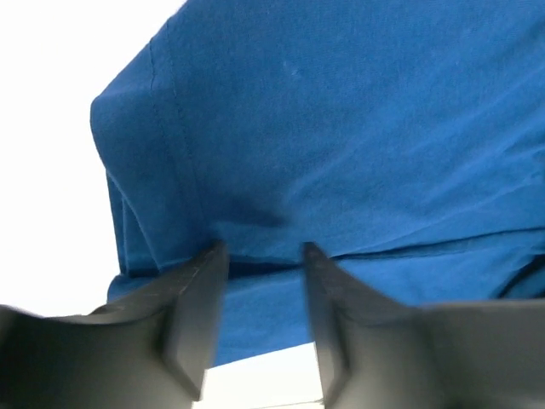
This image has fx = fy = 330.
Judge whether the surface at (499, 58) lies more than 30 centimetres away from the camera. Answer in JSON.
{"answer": false}

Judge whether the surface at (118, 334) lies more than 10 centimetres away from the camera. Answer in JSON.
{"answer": false}

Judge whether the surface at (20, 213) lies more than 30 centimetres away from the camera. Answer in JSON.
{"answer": false}

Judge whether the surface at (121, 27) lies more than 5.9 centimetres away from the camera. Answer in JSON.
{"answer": true}

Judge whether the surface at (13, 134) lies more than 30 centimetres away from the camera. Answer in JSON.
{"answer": false}

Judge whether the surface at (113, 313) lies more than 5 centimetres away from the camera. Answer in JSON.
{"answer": true}

